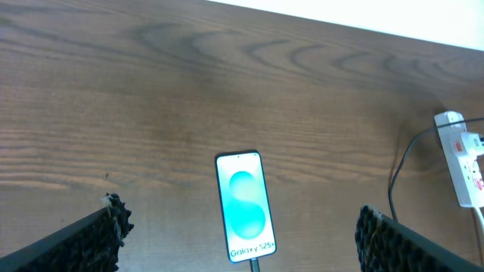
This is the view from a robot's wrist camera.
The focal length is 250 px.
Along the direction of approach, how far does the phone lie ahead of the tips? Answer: 235 millimeters ahead.
